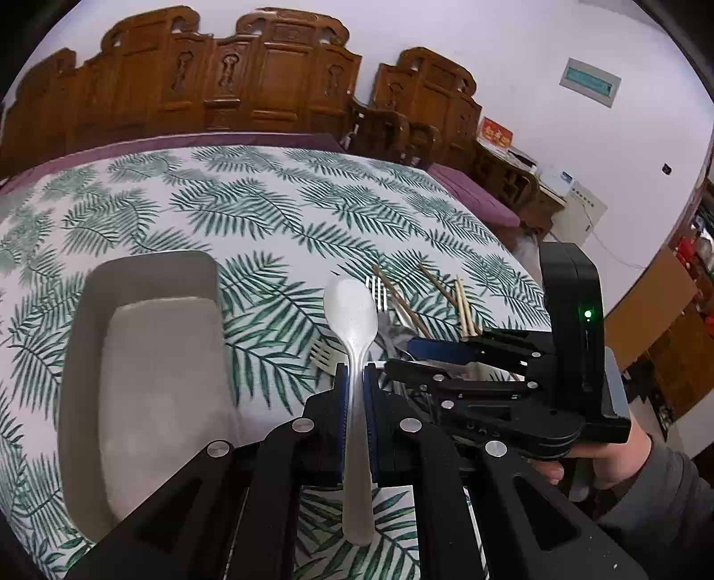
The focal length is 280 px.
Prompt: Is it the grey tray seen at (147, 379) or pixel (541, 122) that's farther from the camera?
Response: Pixel (541, 122).

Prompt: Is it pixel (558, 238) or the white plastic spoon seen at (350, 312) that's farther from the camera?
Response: Pixel (558, 238).

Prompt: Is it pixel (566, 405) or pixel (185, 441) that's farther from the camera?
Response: Pixel (185, 441).

